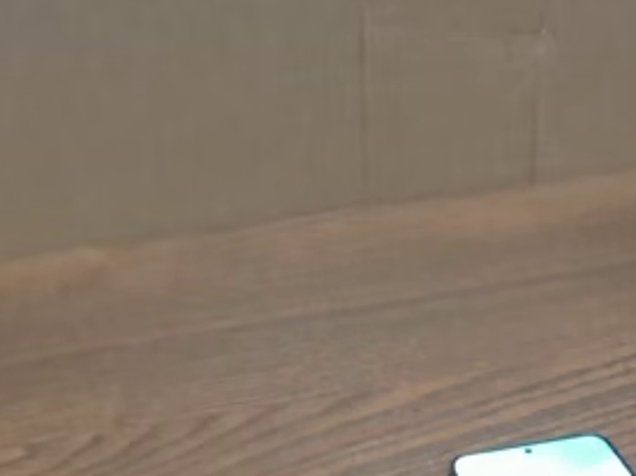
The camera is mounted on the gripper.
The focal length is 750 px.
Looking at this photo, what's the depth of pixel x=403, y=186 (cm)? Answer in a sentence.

In this image, the depth of pixel x=403, y=186 is roughly 65.4cm.

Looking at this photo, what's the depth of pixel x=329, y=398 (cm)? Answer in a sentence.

In this image, the depth of pixel x=329, y=398 is roughly 40.6cm.

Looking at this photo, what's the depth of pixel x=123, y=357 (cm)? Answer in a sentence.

In this image, the depth of pixel x=123, y=357 is roughly 45.9cm.

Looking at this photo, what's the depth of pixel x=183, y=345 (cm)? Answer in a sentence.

In this image, the depth of pixel x=183, y=345 is roughly 46.6cm.

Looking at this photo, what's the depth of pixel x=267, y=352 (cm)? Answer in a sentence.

In this image, the depth of pixel x=267, y=352 is roughly 45.2cm.

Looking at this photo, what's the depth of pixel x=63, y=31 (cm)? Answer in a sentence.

In this image, the depth of pixel x=63, y=31 is roughly 55.7cm.

